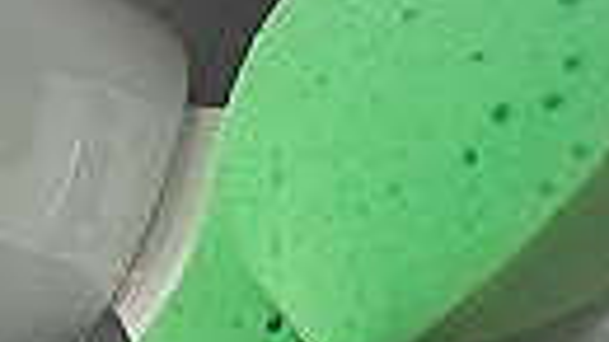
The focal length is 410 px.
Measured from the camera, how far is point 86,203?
11.66 inches

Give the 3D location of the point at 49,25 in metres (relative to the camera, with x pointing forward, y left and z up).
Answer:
(0.266, 0.175, 0.100)

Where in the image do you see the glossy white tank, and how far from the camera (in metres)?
(25, 152), 0.260 metres

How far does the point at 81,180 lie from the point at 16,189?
0.043m

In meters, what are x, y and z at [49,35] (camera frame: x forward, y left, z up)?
(0.266, 0.175, 0.094)

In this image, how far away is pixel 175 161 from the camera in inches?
13.70

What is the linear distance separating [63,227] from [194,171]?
0.357ft

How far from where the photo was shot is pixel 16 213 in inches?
10.43

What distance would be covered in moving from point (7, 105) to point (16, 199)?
6.4 centimetres

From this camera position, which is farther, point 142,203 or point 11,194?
point 142,203

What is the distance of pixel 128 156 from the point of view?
310 millimetres

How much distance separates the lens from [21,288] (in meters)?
0.288

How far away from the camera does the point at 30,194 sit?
26.8 cm

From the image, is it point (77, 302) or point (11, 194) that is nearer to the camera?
point (11, 194)

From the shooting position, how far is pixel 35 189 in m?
0.269

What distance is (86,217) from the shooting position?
0.300 metres

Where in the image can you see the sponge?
[433, 152]

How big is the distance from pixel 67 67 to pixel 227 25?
0.943ft
